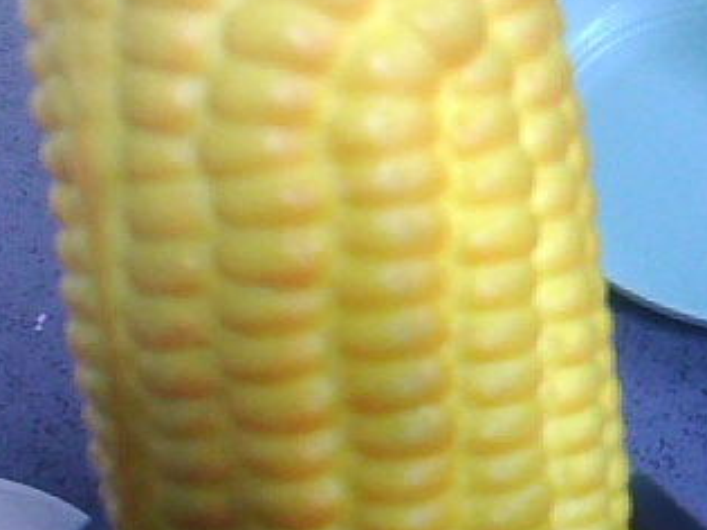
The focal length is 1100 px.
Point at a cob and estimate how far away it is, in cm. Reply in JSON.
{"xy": [340, 302], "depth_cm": 8.2}
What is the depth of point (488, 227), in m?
0.085
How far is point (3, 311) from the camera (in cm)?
42.2
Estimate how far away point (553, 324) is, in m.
0.091
